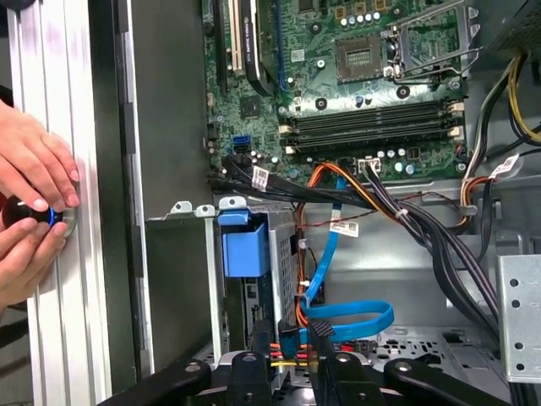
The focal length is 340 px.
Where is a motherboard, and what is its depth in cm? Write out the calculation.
Pixel: (352, 84)
Endpoints: (207, 91), (465, 91)
Apparent span = 465 − 207 = 258 px
Real span ≈ 24.8 cm
Distance from the camera = focal length × real span ÷ apparent span = 340 × 24.8 ÷ 258 = 32.7 cm
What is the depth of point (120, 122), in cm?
20.3
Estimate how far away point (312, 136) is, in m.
0.325
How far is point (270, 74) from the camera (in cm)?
29.9
